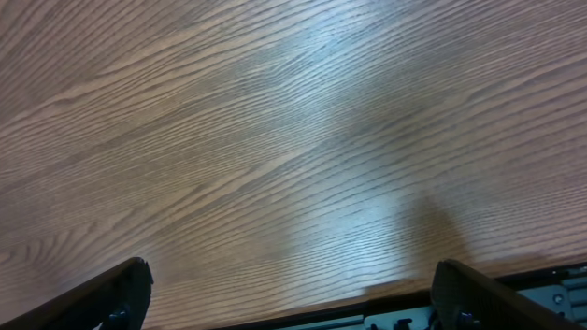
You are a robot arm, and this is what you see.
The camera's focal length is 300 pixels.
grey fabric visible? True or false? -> false
